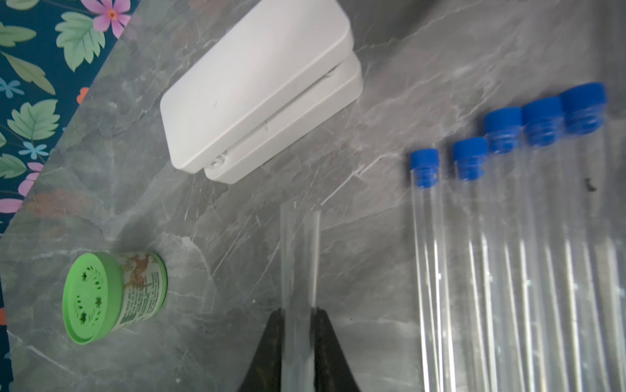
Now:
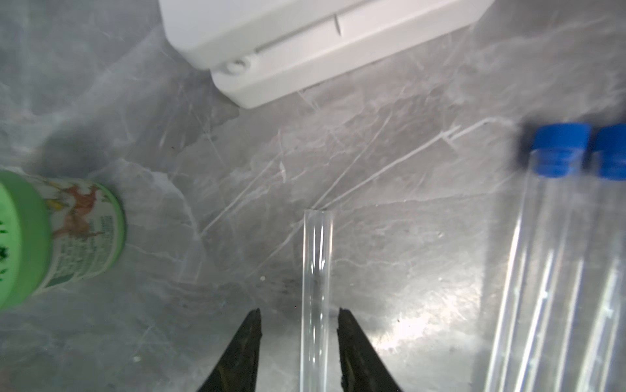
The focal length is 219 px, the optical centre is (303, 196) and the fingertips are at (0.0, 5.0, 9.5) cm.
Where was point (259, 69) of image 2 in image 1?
[229, 162]
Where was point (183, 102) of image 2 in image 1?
[196, 188]
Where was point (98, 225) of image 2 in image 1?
[150, 278]
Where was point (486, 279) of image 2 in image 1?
[407, 274]
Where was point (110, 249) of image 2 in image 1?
[157, 295]
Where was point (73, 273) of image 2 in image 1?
[136, 313]
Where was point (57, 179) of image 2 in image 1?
[127, 253]
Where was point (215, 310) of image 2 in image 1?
[226, 331]
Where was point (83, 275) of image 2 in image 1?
[142, 316]
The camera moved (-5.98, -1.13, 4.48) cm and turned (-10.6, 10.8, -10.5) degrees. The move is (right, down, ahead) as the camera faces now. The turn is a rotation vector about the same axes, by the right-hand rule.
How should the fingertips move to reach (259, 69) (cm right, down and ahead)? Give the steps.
In image 1: (229, 162)
Lens distortion: small
Without the rotation = (229, 162) rotated by (10.6, -10.8, 10.5) degrees = (186, 94)
Parallax in x = 186 - 259 = -73 px
Pixels from centre = 186 - 303 = -117 px
Depth = (focal length × move right - pixels from centre × move ahead) / parallax = (219 × (-5.98) - (-117) × 4.48) / (-73) = (-1309.62 - (-524.16)) / (-73) = -785.46 / (-73) = 10.8 cm
Right of the camera ≈ -2.2 cm
Down from the camera ≈ -5.9 cm
From the fingertips = (right, down, depth) - fingertips = (-2.2, -5.9, 10.8) - (0.0, 5.0, 9.5) = (-2.2, -10.9, 1.3) cm
If I closed now, would that point be between the fingertips? no
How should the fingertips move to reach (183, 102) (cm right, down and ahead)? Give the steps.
In image 1: (196, 188)
Lens distortion: small
Without the rotation = (196, 188) rotated by (10.6, -10.8, 10.5) degrees = (142, 116)
Parallax in x = 142 - 183 = -41 px
Pixels from centre = 142 - 303 = -161 px
Depth = (focal length × move right - pixels from centre × move ahead) / parallax = (219 × (-5.98) - (-161) × 4.48) / (-41) = (-1309.62 - (-721.28)) / (-41) = -588.34 / (-41) = 14.3 cm
Right of the camera ≈ -7.8 cm
Down from the camera ≈ -5.8 cm
From the fingertips = (right, down, depth) - fingertips = (-7.8, -5.8, 14.3) - (0.0, 5.0, 9.5) = (-7.8, -10.8, 4.8) cm
If I closed now, would that point be between the fingertips? no
